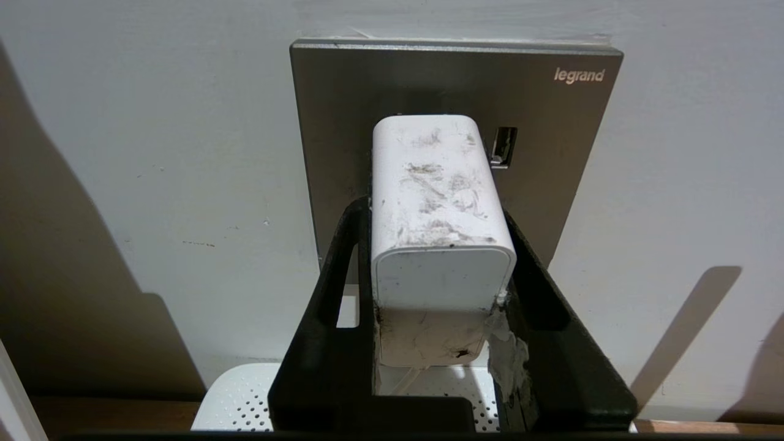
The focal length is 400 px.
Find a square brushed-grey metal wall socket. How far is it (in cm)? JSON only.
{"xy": [531, 89], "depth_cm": 11.2}
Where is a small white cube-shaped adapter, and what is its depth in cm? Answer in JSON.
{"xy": [442, 248], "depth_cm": 8.6}
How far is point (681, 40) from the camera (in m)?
0.109
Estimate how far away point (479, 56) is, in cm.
10.7
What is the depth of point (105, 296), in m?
0.194
